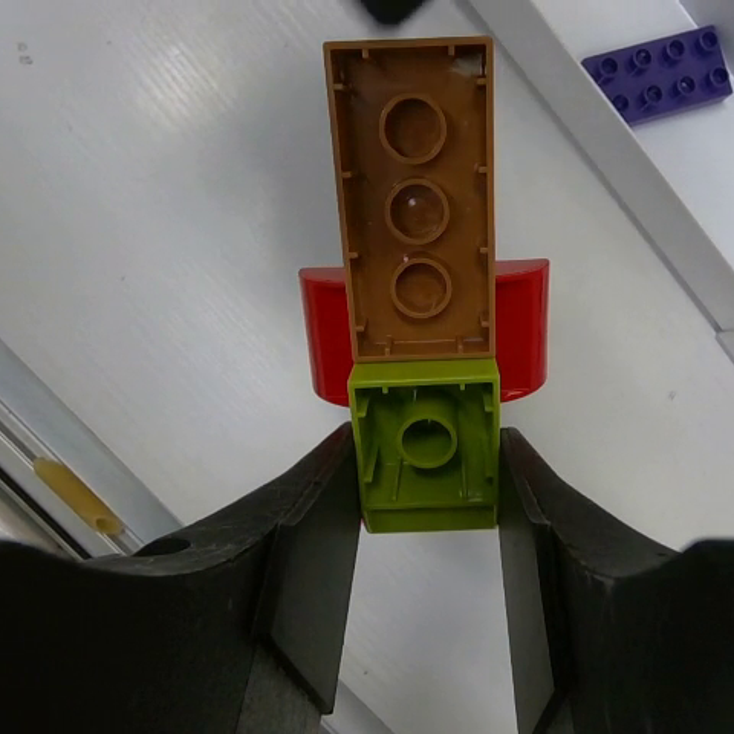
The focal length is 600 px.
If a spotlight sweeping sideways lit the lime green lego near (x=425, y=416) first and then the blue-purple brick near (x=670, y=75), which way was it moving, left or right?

right

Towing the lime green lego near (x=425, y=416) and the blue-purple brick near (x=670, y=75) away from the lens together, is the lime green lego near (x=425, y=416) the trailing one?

yes

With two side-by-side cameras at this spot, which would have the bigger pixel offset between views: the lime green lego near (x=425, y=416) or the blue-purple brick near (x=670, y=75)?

the lime green lego

